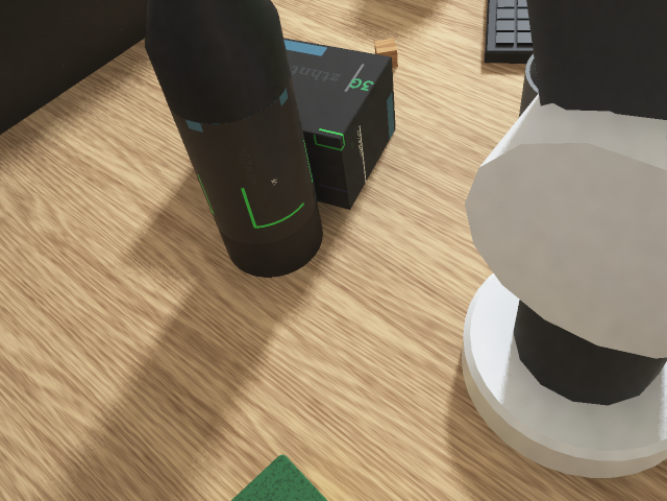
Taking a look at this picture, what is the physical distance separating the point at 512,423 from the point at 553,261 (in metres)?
0.138

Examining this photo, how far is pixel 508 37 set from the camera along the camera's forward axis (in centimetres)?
59.7

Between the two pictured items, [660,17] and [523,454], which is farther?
[523,454]

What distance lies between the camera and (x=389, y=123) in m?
0.543

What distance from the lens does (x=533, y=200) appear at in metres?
0.241

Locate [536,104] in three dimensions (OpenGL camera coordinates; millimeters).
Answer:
(80, 57, -255)

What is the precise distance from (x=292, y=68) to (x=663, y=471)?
14.74 inches

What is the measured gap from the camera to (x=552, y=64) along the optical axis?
22.2 centimetres

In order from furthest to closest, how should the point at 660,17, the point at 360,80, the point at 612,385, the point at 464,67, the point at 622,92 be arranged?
the point at 464,67
the point at 360,80
the point at 612,385
the point at 622,92
the point at 660,17

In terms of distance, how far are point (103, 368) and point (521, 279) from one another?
30.4cm

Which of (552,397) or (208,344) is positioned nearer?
(552,397)

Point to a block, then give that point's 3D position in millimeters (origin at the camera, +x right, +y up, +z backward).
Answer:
(387, 50), at (50, 186, -603)

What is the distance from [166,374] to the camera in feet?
1.452

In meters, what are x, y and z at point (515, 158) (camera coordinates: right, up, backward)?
(0.065, 0.033, -0.232)

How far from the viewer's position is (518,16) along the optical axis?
2.017 feet

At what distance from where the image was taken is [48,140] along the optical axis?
0.611 metres

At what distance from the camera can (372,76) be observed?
1.614 feet

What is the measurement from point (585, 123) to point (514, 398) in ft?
0.646
